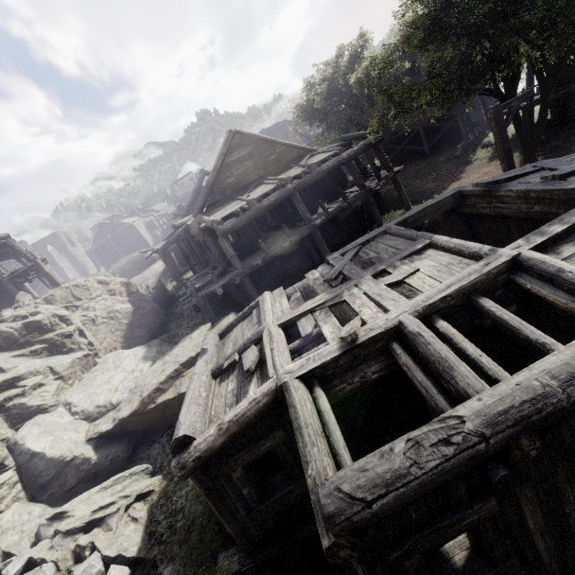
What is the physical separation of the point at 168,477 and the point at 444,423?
29.4 feet

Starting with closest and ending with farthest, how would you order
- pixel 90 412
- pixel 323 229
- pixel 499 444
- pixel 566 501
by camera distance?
1. pixel 499 444
2. pixel 566 501
3. pixel 90 412
4. pixel 323 229

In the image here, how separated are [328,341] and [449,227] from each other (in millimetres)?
7804

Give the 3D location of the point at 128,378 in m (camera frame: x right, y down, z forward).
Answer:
(-6.46, 3.69, 12.42)

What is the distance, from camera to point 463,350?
4.36 metres

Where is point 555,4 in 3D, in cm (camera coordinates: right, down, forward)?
(944, -998, 1038)

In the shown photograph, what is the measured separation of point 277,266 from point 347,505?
1502cm

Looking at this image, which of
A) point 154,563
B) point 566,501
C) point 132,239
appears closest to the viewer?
point 566,501

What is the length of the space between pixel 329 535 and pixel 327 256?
752 centimetres

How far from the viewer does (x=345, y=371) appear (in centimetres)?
518

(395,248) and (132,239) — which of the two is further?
(132,239)

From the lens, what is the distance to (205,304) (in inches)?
555

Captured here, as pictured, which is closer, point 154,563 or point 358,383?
point 358,383

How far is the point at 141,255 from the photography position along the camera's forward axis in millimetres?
43020

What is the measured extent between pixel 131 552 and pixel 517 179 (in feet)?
43.5

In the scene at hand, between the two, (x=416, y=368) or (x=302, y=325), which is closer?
(x=416, y=368)

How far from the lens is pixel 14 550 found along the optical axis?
318 inches

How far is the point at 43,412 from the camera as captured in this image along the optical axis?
11319 millimetres

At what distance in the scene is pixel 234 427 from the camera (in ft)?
17.4

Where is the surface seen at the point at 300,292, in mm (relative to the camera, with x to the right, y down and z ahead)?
(362, 142, 8592)

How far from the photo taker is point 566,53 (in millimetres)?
12303

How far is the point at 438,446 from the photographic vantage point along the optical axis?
3189mm

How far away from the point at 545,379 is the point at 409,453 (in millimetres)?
1617
